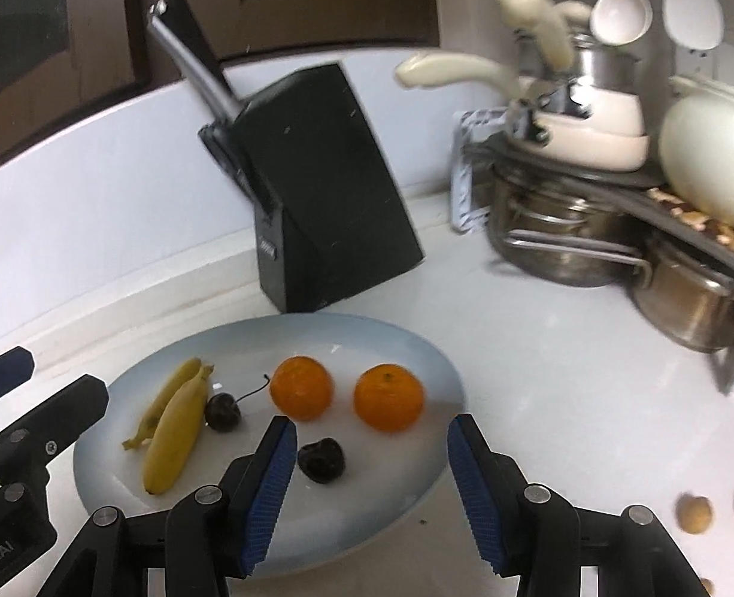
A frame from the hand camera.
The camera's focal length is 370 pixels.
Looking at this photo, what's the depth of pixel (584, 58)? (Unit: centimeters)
25.6 centimeters
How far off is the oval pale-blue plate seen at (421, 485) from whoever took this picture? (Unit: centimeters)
19.5 centimeters
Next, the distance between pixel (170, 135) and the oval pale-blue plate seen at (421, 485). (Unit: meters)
0.385 meters
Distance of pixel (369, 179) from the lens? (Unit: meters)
0.331 meters
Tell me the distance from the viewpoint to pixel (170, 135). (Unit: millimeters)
317 millimeters
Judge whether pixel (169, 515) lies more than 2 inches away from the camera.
yep
